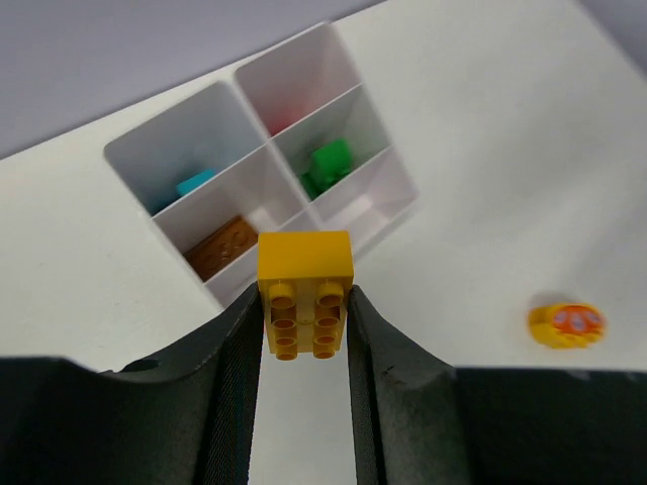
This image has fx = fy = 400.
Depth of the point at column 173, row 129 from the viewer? 10.7 in
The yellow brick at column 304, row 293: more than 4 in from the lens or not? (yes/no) yes
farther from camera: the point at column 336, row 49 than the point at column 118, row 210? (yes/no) no
